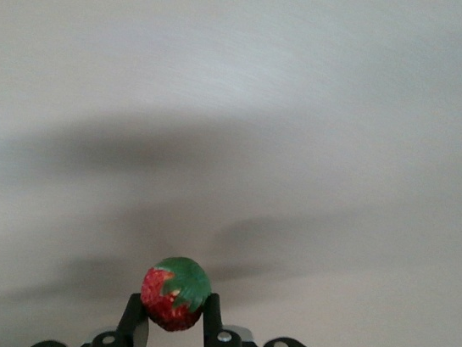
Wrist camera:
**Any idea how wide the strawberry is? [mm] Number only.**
29

